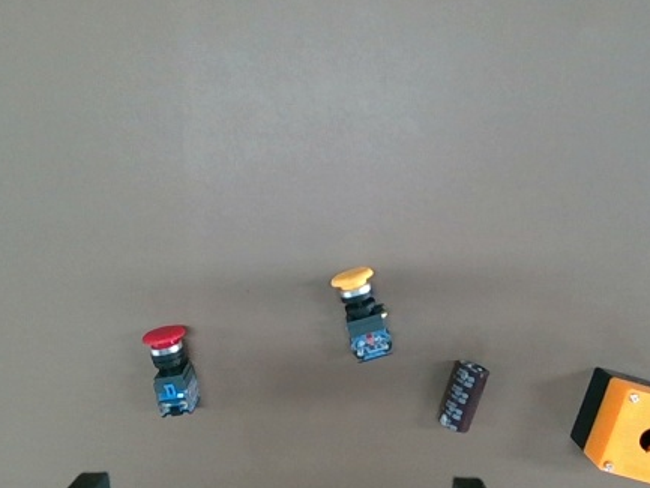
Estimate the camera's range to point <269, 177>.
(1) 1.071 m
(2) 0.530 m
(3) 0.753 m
(2)
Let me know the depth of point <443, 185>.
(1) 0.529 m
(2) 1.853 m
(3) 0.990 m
(1)
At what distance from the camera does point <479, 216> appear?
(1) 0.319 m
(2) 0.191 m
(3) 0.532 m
(3)
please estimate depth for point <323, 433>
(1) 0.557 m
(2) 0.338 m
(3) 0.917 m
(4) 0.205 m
(1)
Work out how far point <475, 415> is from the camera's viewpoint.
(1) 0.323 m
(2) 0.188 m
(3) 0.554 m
(3)
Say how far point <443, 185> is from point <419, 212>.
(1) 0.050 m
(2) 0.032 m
(2)
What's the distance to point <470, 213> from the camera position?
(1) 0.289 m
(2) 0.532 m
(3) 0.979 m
(2)
